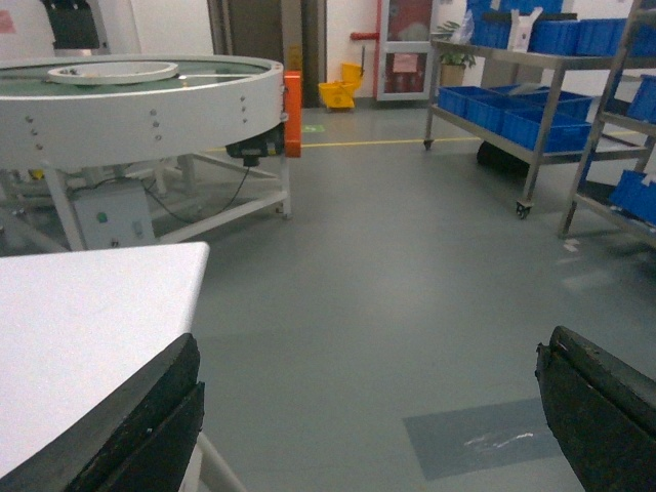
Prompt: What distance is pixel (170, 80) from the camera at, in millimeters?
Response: 1996

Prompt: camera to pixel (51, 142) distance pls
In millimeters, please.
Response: 1378

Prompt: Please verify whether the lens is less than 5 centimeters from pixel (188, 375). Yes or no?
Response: No.

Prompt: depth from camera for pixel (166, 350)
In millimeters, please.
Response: 89

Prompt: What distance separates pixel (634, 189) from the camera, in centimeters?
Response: 196.5

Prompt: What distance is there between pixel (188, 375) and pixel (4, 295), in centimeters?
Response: 62.0

